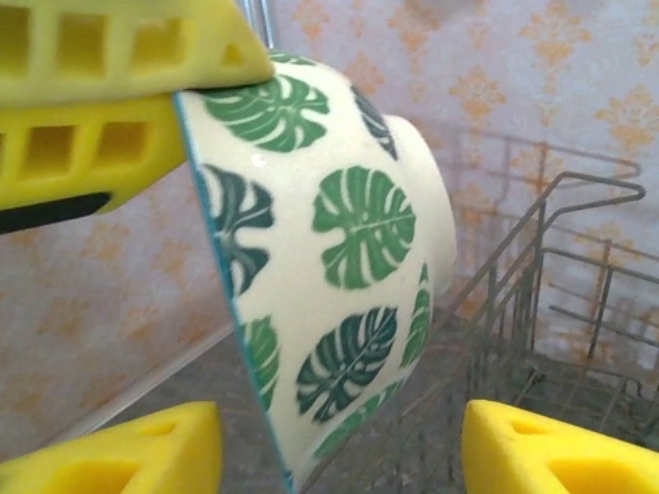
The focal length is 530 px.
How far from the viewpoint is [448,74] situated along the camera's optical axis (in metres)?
0.507

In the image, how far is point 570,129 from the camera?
1.474 ft

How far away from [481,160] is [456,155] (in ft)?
0.098

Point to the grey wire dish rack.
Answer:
(578,260)

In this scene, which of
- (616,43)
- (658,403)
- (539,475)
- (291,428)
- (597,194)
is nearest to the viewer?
(539,475)

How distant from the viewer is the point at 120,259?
627mm

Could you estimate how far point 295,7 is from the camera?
60.4 centimetres

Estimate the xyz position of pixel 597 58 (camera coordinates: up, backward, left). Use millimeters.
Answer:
(150, -406, -213)

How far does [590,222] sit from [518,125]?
112 millimetres

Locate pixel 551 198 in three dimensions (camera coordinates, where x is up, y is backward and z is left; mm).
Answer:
(46, -495, -212)

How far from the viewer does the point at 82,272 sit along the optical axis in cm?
59.9

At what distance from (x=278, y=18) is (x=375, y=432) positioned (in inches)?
19.26

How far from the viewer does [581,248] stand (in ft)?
1.632

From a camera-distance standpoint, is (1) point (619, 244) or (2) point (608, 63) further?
(1) point (619, 244)

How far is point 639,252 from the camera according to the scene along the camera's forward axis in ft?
1.505

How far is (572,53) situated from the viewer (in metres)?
0.418

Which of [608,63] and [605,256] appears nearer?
[608,63]

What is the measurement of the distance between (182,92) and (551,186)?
451mm
